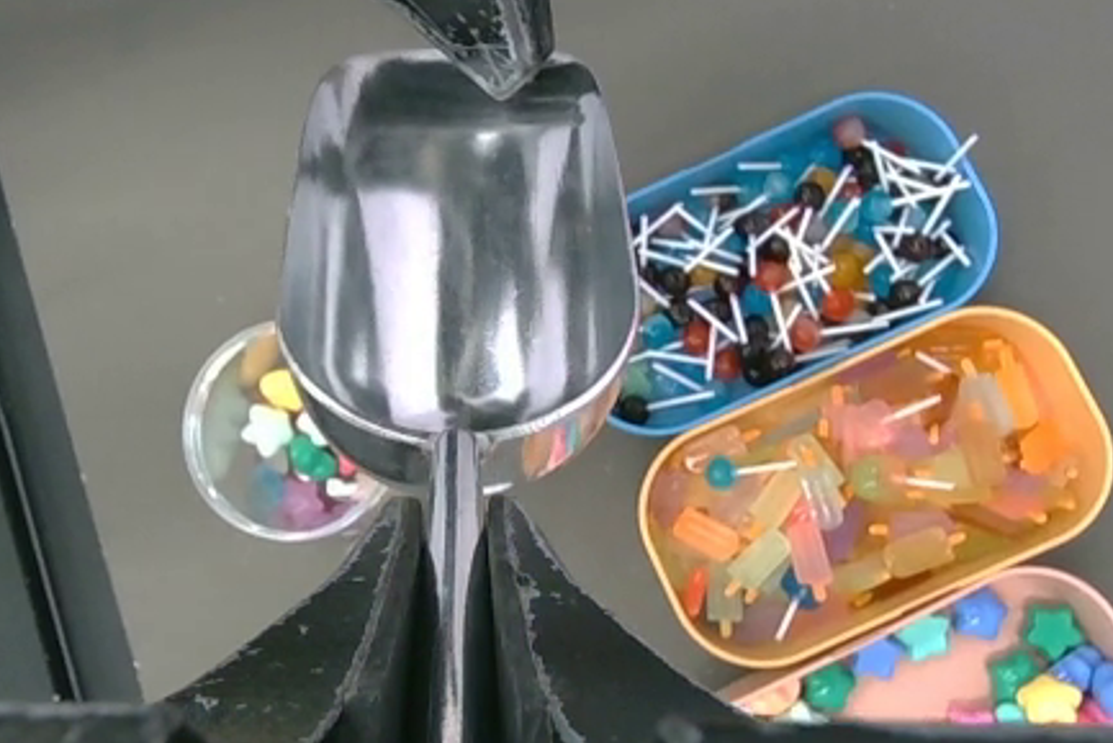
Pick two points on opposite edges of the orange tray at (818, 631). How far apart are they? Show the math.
Actual size ≈ 19.2 cm
Edge pixels: (664, 587), (1088, 390)
Size in pixels = √((1088 - 664)² + (587 - 390)²) = 468 px
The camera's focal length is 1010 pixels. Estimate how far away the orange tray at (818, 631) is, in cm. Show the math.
Distance = focal length · actual size / size in pixels = 1010 · 19.2 / 468 = 41.4 cm
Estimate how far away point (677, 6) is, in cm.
48.4
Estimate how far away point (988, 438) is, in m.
0.42
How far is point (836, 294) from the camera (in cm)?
43.8
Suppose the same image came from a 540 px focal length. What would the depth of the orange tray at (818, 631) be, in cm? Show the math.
Distance = focal length · actual size / size in pixels = 540 · 19.2 / 468 = 22.2 cm
